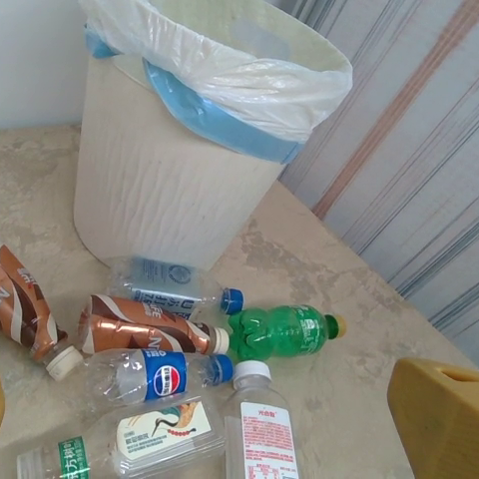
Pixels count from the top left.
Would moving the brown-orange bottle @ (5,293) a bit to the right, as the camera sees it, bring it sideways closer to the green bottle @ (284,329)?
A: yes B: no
A

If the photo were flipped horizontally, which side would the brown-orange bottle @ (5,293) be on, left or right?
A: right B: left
A

